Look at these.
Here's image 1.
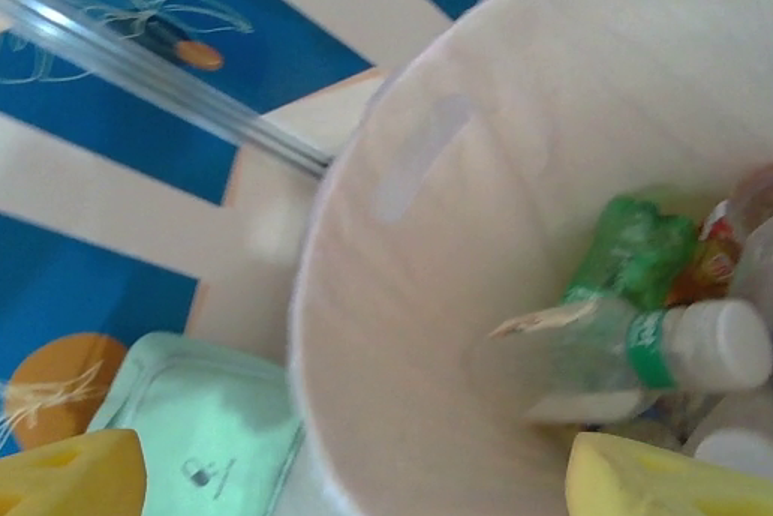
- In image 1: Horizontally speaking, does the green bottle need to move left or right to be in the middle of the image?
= left
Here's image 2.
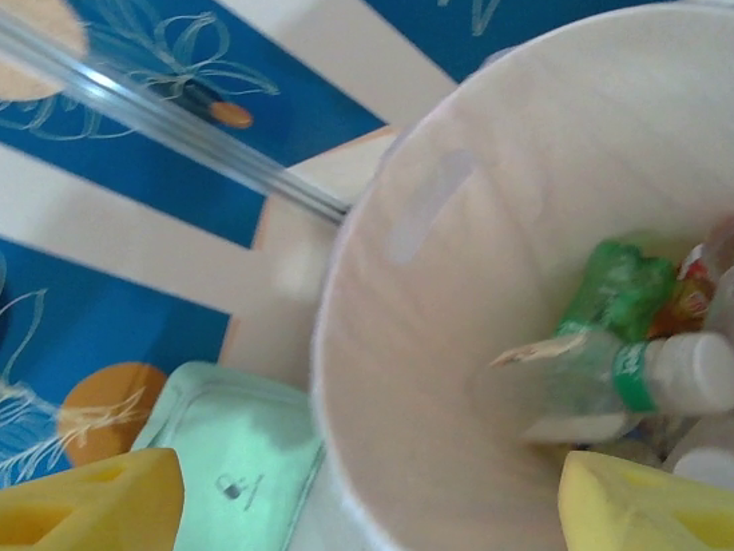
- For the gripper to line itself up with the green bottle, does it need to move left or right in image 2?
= right
